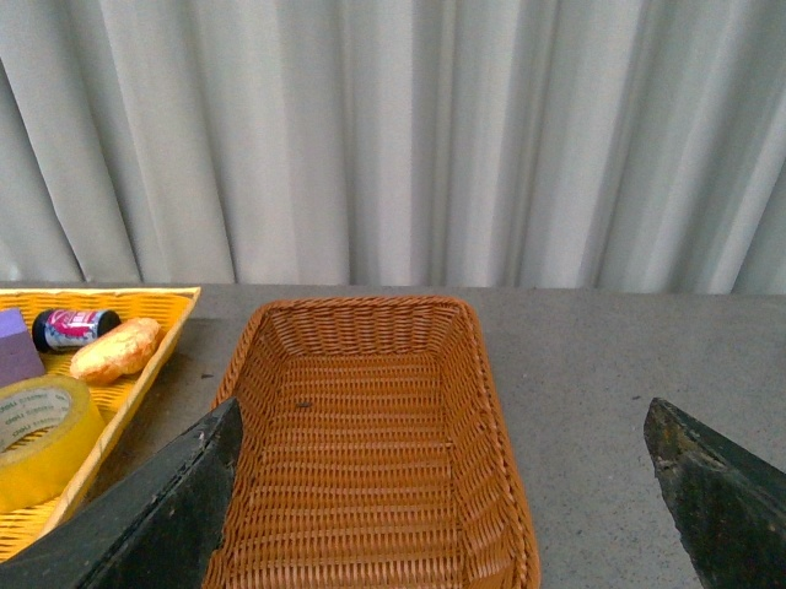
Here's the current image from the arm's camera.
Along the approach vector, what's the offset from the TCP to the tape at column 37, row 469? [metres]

0.185 m

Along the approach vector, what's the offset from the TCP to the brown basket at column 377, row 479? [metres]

0.198 m

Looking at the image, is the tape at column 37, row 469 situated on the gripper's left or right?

left

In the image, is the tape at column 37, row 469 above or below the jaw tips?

below

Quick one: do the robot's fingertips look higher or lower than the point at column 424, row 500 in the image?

higher

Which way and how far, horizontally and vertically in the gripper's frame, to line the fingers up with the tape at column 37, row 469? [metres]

left 0.288 m; down 0.235 m

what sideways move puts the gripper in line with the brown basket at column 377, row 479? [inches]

left 0.9 in

